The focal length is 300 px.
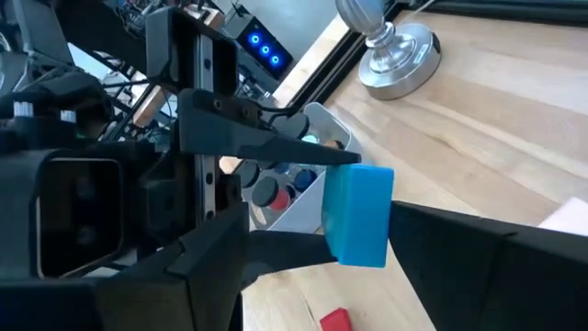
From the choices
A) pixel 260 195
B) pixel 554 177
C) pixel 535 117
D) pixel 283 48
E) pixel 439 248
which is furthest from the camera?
pixel 283 48

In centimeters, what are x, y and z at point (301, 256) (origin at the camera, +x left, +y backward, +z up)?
(-0.5, -16.0, -4.8)

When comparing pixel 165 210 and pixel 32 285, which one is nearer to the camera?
pixel 32 285

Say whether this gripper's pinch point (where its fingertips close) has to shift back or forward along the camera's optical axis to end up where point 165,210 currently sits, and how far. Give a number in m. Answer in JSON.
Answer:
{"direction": "forward", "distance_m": 0.030}

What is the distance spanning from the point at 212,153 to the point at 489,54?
0.427 meters

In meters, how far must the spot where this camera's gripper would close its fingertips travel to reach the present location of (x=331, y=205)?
0.023

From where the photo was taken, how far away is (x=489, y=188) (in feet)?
1.080

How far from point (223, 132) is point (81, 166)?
0.194 feet

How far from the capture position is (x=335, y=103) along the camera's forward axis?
57.4 cm

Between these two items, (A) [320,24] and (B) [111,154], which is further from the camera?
(A) [320,24]

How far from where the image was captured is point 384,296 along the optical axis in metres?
0.350

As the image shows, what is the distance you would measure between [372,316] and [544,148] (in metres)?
0.262

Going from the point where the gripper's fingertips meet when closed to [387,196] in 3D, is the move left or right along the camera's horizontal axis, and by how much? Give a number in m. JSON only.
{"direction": "right", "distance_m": 0.022}

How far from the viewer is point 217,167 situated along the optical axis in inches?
6.36

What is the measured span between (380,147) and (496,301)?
413 millimetres

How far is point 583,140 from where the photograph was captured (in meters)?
0.292

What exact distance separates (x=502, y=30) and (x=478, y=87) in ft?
0.308

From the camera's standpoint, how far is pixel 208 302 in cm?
6.9

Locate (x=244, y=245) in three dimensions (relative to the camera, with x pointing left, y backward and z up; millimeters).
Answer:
(16, -99, -26)

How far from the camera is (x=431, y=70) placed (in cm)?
44.9

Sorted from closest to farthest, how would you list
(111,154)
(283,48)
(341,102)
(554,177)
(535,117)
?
(111,154)
(554,177)
(535,117)
(341,102)
(283,48)

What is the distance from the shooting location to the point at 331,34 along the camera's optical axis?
69.4 centimetres

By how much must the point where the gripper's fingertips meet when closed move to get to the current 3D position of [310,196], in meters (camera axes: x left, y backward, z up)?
(-0.014, -0.297, -0.024)

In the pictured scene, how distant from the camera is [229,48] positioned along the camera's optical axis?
16.4 cm

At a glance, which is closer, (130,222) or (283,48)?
(130,222)

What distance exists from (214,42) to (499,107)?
35.8 cm

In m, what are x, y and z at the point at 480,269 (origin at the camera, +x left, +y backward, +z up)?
(-0.038, -0.060, -0.021)
